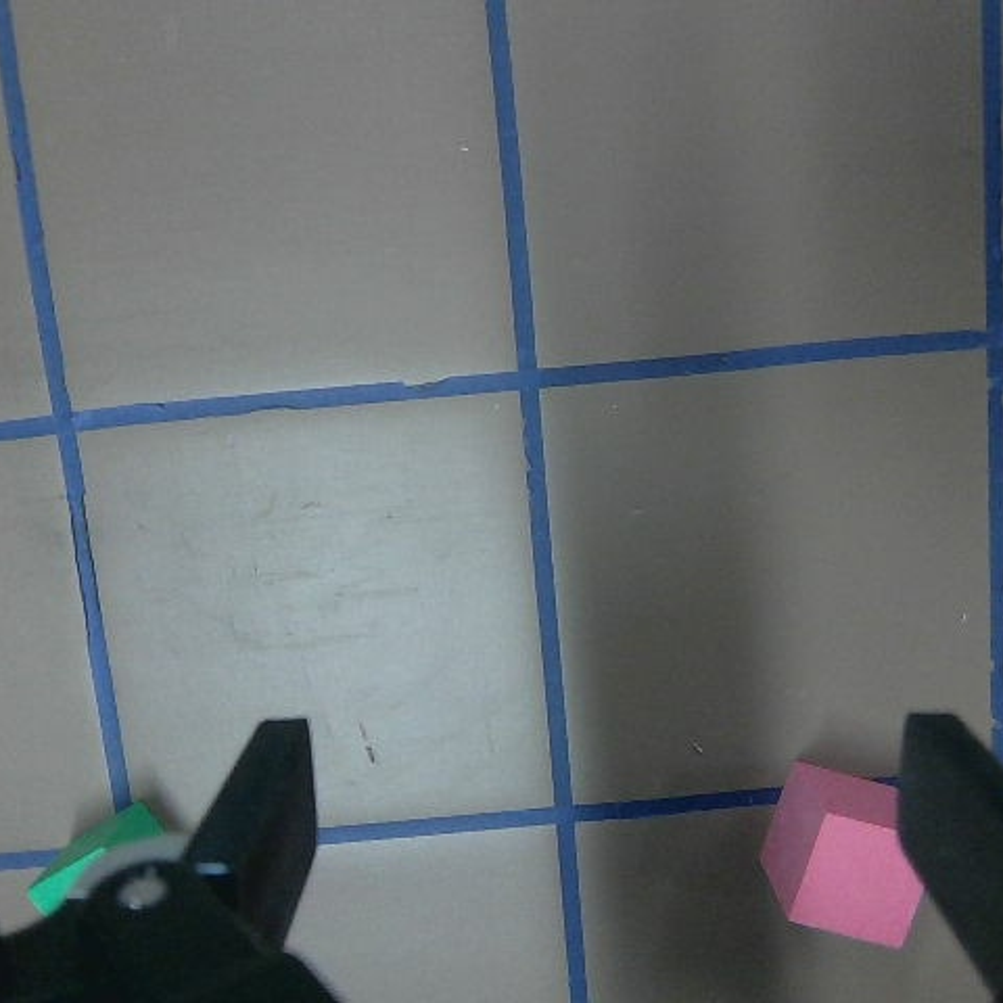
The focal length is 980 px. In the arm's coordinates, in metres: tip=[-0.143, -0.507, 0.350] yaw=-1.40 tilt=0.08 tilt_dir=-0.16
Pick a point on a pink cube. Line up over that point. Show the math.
Pink cube: pixel (841, 872)
Spot straight below the gripper: (555, 483)
Gap right in the image ≈ 0.139 m
Gap up in the image ≈ -0.190 m
Image right, in the arm's axes = (cos(yaw), sin(yaw)) = (cos(-1.40), sin(-1.40)) = (0.170, -0.985)
Image up, in the arm's axes = (-sin(yaw), cos(yaw)) = (0.985, 0.170)
Move = gap right × image right + gap up × image up = 0.139 × (0.170, -0.985) + (-0.190) × (0.985, 0.170) = (-0.164, -0.169) m
New position = tip + move = (-0.143, -0.507) + (-0.164, -0.169) = (-0.307, -0.676) m
Length of the move = √((-0.164)² + (-0.169)²) = 0.235 m
Lined up to begin with (within 0.02 m)? 0.235 ≥ 0.02, so no
